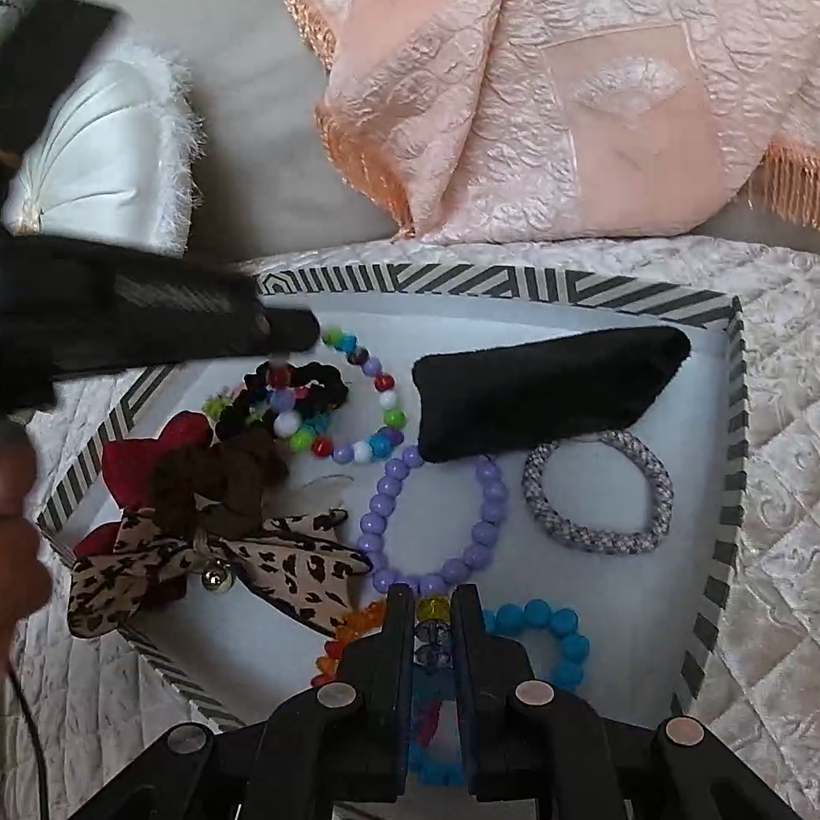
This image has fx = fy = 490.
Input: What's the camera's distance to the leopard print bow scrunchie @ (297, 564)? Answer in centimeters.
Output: 17.2 cm
